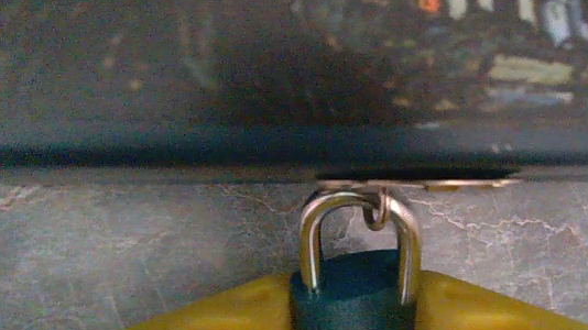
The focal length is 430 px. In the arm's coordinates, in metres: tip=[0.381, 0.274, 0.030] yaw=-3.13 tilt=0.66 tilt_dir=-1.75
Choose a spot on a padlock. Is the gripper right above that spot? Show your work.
Padlock: at (351, 321)
Where the gripper would land: (357, 292)
Offset right in the image: about -0.003 m
Offset up in the image: about -0.002 m
Image right, in the arm's axes = (cos(yaw), sin(yaw)) = (cos(-3.13), sin(-3.13)) = (-1.000, -0.012)
Image up, in the arm's axes = (-sin(yaw), cos(yaw)) = (0.012, -1.000)
Move = offset right * image right + offset up * image up = -0.003 * (-1.000, -0.012) + (-0.002) * (0.012, -1.000) = (0.003, 0.002) m
Target = tip + move = (0.381, 0.274) + (0.003, 0.002) = (0.384, 0.276) m
Length of the move = sqrt(0.003^2 + 0.002^2) = 0.004 m
Lined up (within 0.02 m)? 0.004 < 0.02, so yes
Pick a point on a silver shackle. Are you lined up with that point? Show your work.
Silver shackle: at (309, 234)
Where the gripper would land: (357, 292)
Offset right in the image: about -0.011 m
Offset up in the image: about 0.013 m
Image right, in the arm's axes = (cos(yaw), sin(yaw)) = (cos(-3.13), sin(-3.13)) = (-1.000, -0.012)
Image up, in the arm's axes = (-sin(yaw), cos(yaw)) = (0.012, -1.000)
Move = offset right * image right + offset up * image up = -0.011 * (-1.000, -0.012) + 0.013 * (0.012, -1.000) = (0.011, -0.013) m
Target = tip + move = (0.381, 0.274) + (0.011, -0.013) = (0.392, 0.261) m
Length of the move = sqrt(0.011^2 + (-0.013)^2) = 0.017 m
Lined up (within 0.02 m)? 0.017 < 0.02, so yes
